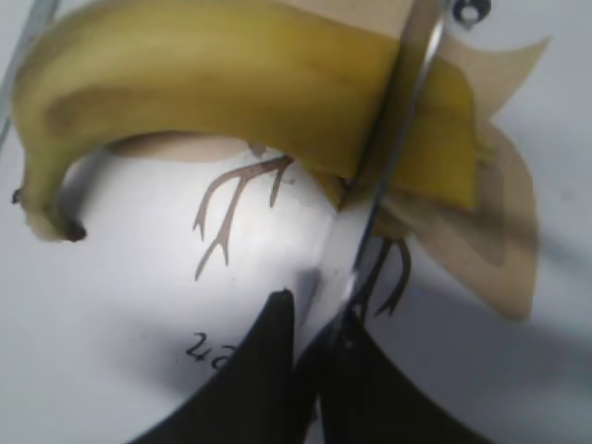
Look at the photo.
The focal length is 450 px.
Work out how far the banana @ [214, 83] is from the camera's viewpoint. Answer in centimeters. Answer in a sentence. In camera coordinates, the banana @ [214, 83] has a depth of 10.8 cm.
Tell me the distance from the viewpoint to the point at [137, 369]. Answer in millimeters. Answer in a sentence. The point at [137, 369] sits 149 mm from the camera.
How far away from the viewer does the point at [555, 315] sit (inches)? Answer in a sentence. The depth of the point at [555, 315] is 5.5 in.
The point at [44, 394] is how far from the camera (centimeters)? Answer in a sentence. From the viewpoint of this photo, the point at [44, 394] is 15.1 cm away.
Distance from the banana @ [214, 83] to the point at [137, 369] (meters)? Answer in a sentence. The real-world distance between the point at [137, 369] and the banana @ [214, 83] is approximately 0.097 m.
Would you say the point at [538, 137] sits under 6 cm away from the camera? No
